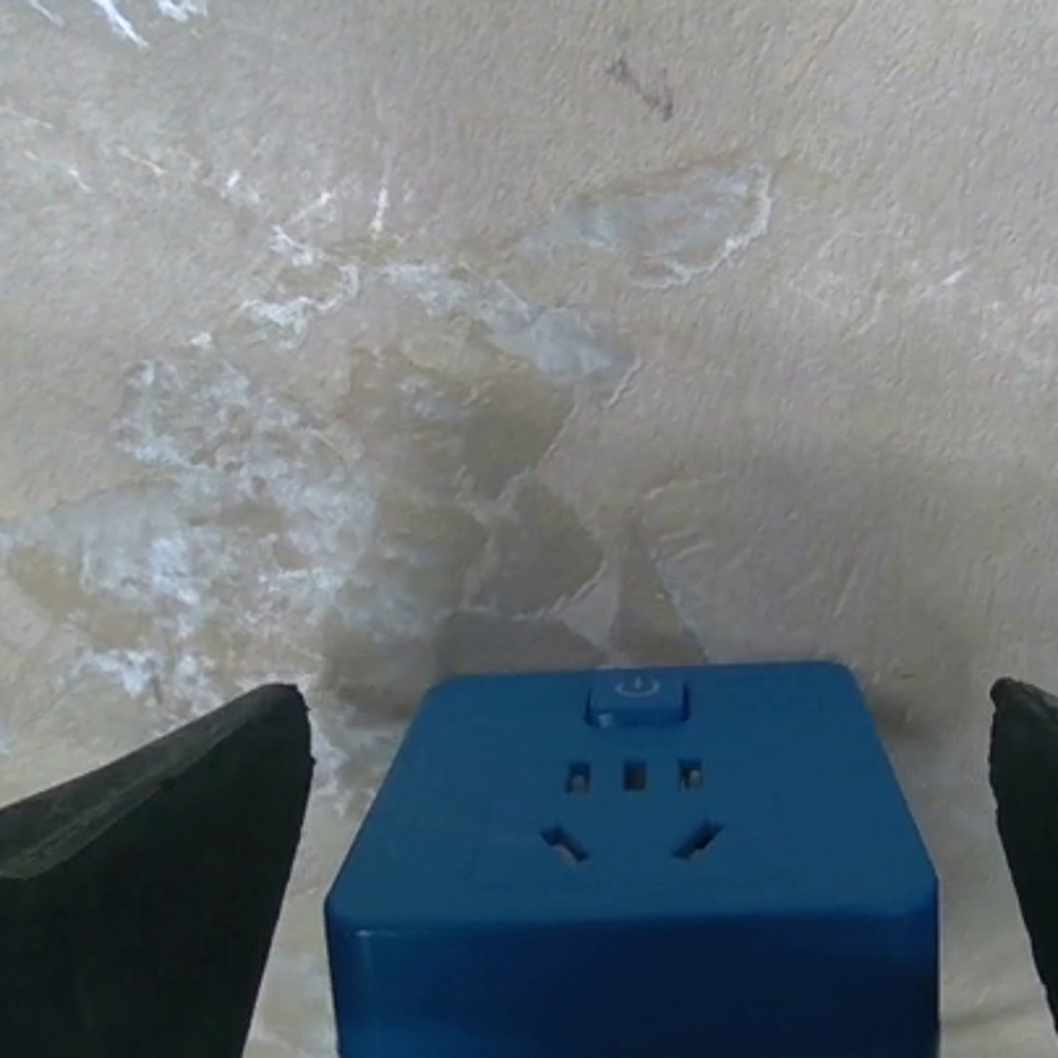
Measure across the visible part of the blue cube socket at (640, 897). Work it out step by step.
True size ≈ 5.7 cm
Opposite edges: (330, 897), (936, 897)
Size in pixels = 936 − 330 = 606 px
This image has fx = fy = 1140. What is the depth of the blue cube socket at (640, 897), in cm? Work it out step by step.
Distance = focal length × true size ÷ size in pixels = 1140 × 5.7 ÷ 606 = 10.7 cm
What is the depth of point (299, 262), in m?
0.146
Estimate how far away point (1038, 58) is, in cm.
13.9
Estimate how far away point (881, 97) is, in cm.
14.0
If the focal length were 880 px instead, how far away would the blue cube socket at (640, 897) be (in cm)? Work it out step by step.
Distance = focal length × true size ÷ size in pixels = 880 × 5.7 ÷ 606 = 8.3 cm
